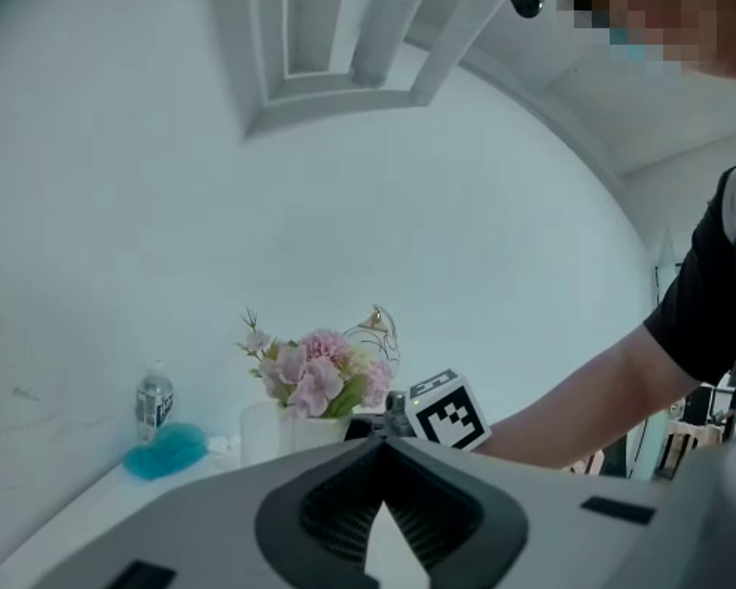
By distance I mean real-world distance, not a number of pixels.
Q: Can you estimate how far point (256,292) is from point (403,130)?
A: 70.5 cm
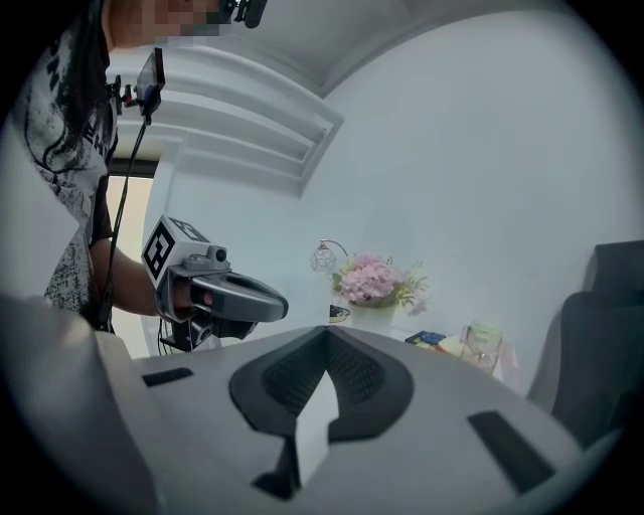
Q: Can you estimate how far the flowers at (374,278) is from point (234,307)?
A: 16.5 cm
